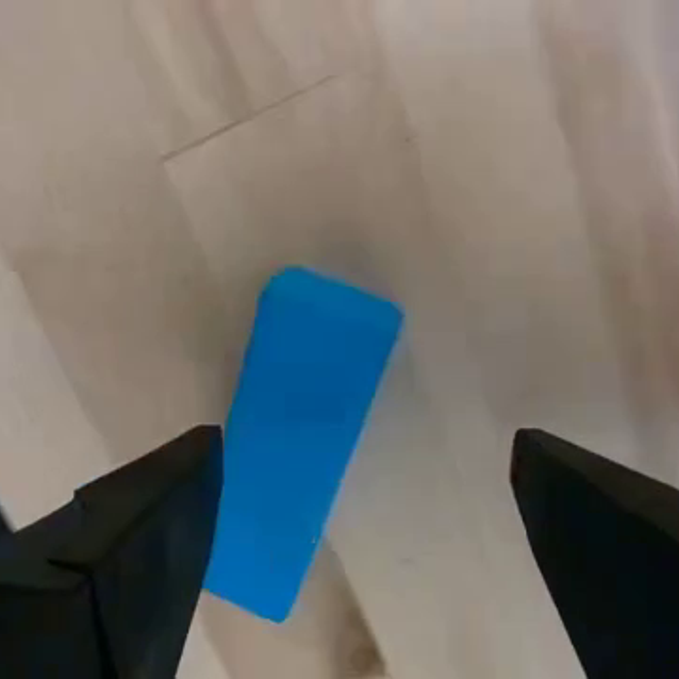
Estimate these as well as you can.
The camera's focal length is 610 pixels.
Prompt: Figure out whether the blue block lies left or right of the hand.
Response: left

